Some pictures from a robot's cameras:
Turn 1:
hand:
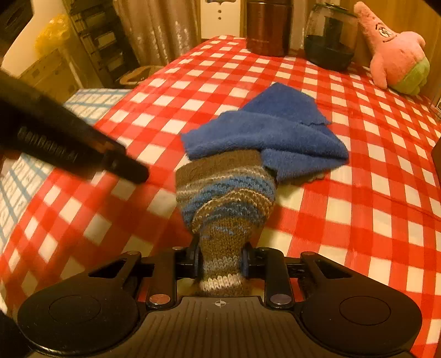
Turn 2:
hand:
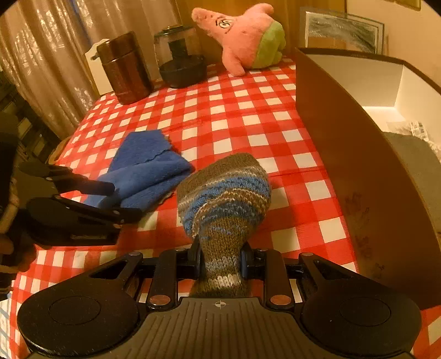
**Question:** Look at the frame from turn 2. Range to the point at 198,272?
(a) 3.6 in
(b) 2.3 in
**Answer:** (a)

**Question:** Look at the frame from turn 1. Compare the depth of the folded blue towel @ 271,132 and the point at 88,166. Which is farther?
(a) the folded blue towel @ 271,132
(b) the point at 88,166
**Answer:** (a)

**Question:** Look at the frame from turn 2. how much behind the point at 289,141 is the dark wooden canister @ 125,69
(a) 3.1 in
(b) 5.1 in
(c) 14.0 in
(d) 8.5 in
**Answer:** (b)

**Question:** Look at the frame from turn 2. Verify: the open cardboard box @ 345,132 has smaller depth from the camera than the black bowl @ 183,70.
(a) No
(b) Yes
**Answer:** (b)

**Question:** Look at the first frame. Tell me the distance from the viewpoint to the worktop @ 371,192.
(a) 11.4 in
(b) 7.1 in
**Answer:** (b)

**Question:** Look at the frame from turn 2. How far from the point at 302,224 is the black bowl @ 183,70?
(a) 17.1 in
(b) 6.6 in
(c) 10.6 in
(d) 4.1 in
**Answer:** (a)

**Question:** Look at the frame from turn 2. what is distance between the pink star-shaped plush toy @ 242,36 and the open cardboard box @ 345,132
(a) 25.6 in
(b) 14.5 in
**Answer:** (b)

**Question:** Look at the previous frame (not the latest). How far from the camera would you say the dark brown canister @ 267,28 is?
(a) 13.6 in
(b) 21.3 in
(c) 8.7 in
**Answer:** (a)

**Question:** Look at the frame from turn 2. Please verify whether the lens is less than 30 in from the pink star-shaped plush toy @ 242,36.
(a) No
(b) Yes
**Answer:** (b)

